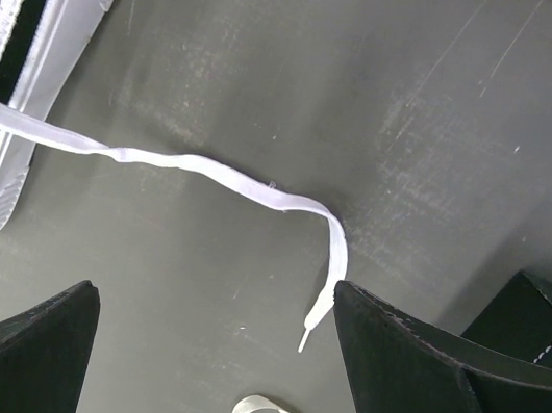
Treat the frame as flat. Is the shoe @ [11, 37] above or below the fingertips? Above
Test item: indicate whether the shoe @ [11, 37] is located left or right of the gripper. Left
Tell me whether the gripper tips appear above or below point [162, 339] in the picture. Above
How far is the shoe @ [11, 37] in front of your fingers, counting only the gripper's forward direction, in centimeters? ~6.2 cm
